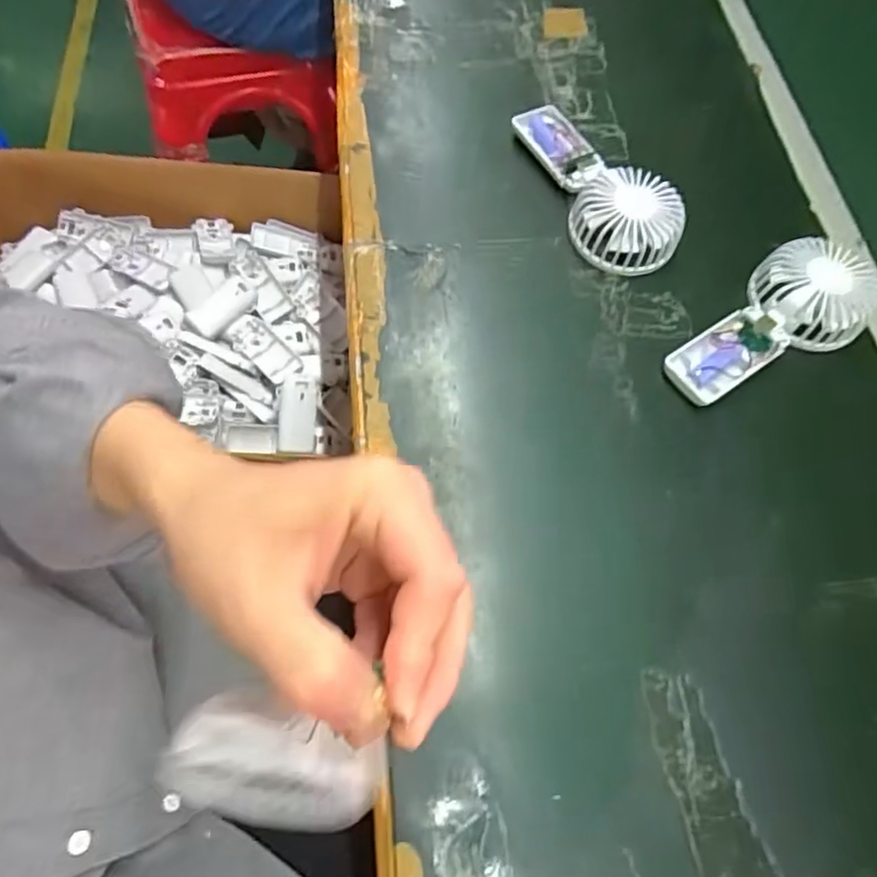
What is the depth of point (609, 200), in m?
0.51
